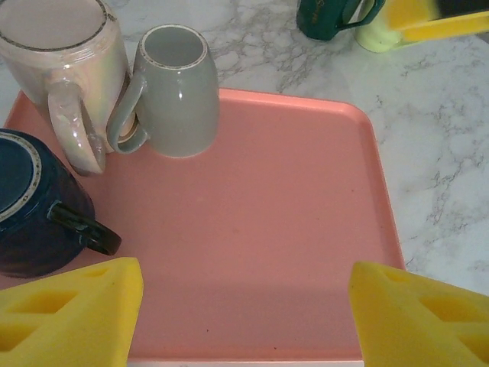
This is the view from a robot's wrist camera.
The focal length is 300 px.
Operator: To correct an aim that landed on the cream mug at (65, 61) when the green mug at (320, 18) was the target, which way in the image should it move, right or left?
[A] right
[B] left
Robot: [A]
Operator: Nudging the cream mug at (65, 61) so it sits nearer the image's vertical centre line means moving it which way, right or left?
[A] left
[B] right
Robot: [B]
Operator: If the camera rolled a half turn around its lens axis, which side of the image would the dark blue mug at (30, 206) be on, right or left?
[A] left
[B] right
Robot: [B]
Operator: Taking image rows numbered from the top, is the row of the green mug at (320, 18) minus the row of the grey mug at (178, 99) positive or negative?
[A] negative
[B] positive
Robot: [A]
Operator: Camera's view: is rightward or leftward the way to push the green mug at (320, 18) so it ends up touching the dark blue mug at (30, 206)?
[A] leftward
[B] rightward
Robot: [A]
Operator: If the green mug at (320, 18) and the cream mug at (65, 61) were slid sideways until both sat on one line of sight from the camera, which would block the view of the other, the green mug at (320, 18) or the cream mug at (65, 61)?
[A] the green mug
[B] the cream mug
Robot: [B]
